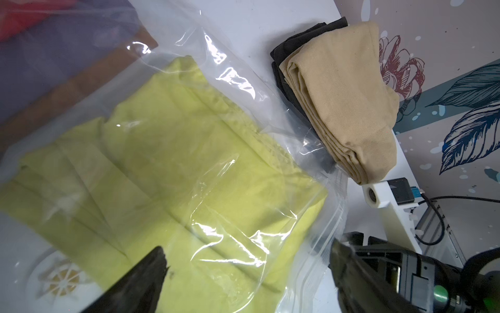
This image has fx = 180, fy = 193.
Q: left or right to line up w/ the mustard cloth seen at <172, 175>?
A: Left.
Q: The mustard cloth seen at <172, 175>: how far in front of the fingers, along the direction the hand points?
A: About 8 centimeters.
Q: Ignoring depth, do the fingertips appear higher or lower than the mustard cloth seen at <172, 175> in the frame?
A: Lower.
